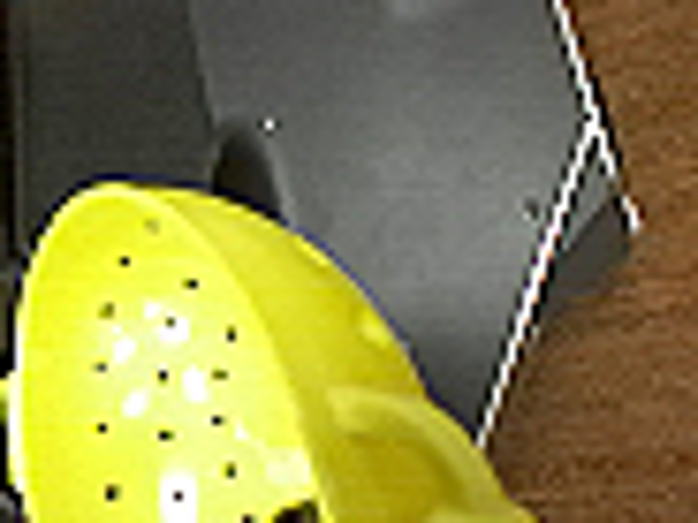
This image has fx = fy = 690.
With the yellow perforated bowl @ column 216, row 382 as zero, what's the depth of pixel column 618, row 443? Report lengths in m.
Answer: The front-to-back separation from the yellow perforated bowl @ column 216, row 382 back to pixel column 618, row 443 is 0.450 metres.
Which of the two, pixel column 671, row 125 or pixel column 216, row 397, is further from the camera?
Answer: Between pixel column 216, row 397 and pixel column 671, row 125, the one that lies farther from the camera is pixel column 671, row 125.
Tell me: pixel column 534, row 435 or pixel column 572, row 231, which is nearer the camera?
Answer: In the depth comparison of pixel column 534, row 435 and pixel column 572, row 231, the closer one is pixel column 572, row 231.
Depth to pixel column 117, row 390, please. Report lengths in m.
Answer: Pixel column 117, row 390 lies at roughly 0.209 metres from the camera.
How far away does pixel column 185, row 306 sit from the point where this was shot? Report lengths in m.
Answer: The camera is separated from pixel column 185, row 306 by 0.206 metres.
What distance is there between pixel column 216, row 397 and the yellow perforated bowl @ column 216, row 382? Report lengths in m.
Answer: Taking depth into account, pixel column 216, row 397 and the yellow perforated bowl @ column 216, row 382 are 0.004 metres apart.
